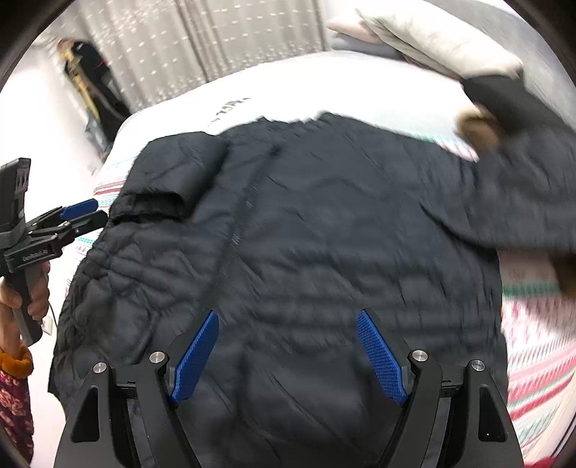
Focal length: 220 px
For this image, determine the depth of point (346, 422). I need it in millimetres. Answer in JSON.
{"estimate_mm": 115}
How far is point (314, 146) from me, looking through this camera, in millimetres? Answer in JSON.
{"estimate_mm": 314}
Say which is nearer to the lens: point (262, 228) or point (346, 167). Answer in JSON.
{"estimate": "point (262, 228)"}
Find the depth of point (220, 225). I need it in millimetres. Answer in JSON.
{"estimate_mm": 252}
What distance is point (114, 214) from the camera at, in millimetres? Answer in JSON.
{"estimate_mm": 273}
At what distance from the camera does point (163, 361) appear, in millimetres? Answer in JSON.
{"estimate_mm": 67}
